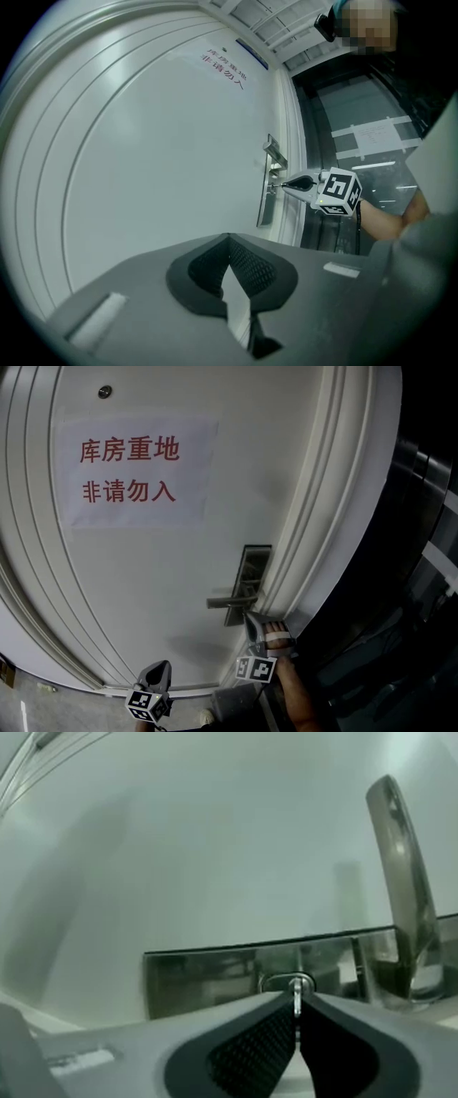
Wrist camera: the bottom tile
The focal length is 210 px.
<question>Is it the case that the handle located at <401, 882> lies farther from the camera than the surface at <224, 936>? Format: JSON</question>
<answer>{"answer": false}</answer>
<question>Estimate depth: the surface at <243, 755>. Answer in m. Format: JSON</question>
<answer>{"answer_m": 0.204}</answer>
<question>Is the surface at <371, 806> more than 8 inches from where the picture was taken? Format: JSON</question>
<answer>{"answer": false}</answer>
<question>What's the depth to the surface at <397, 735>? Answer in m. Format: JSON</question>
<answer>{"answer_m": 0.140}</answer>
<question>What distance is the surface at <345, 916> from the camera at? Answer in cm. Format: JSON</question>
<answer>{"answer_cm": 14.0}</answer>
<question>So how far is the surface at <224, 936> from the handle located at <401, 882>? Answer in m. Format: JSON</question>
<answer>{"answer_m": 0.133}</answer>
